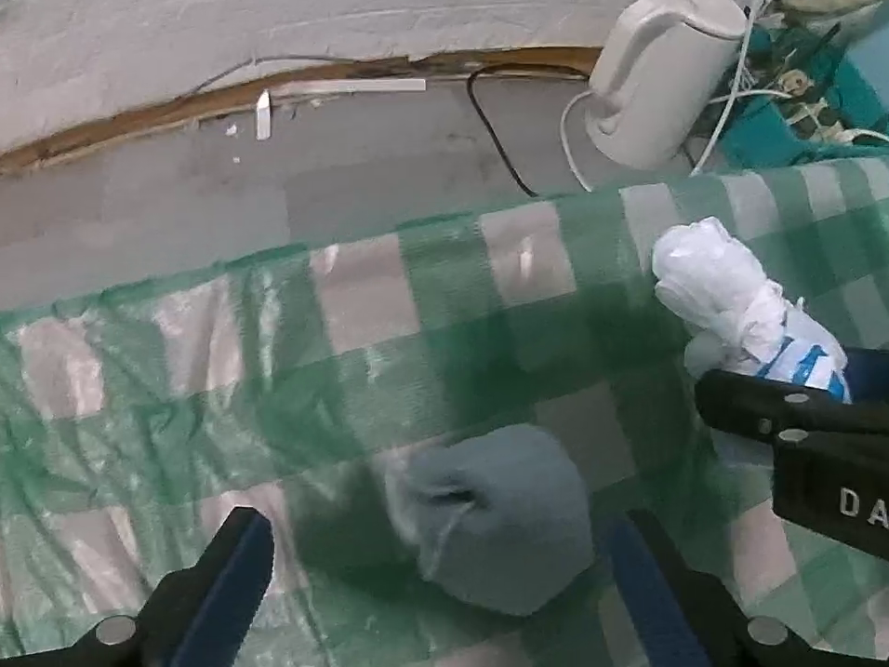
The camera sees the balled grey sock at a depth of 0.133 metres.
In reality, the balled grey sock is 0.049 metres wide.
